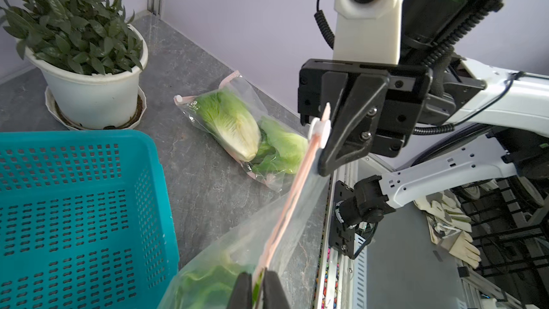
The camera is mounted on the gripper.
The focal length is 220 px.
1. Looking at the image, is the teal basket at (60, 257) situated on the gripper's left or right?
left
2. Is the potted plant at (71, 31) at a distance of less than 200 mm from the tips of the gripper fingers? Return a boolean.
false
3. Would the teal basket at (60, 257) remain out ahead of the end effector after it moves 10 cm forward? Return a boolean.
true
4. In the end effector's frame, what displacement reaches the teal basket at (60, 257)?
left 281 mm, then down 171 mm, then forward 160 mm
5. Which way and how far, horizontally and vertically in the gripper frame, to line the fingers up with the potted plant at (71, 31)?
left 252 mm, then up 104 mm
